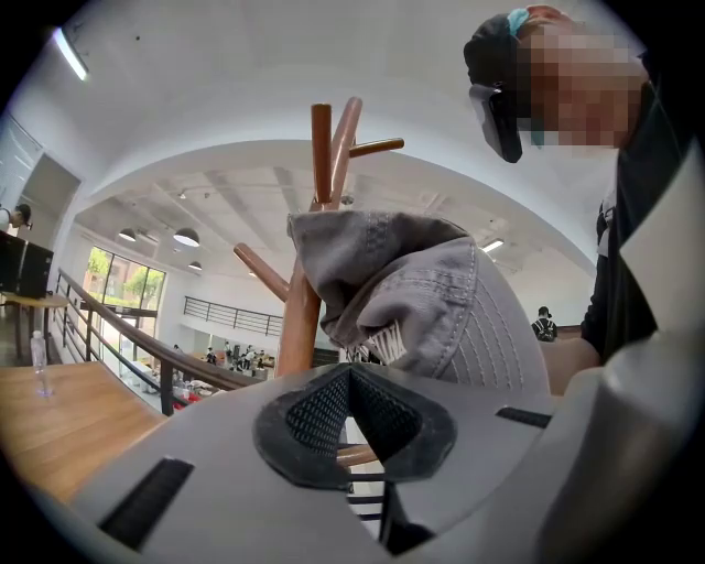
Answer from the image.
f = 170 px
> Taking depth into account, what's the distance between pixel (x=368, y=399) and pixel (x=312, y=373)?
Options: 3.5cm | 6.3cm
3.5cm
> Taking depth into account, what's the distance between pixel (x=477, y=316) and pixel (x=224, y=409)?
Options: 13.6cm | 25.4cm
13.6cm
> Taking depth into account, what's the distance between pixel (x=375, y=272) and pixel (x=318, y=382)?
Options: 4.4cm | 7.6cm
7.6cm
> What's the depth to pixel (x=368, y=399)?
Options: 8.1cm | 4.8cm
8.1cm
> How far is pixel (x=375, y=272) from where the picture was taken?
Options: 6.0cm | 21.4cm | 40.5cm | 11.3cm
11.3cm
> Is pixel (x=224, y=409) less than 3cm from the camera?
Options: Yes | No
No
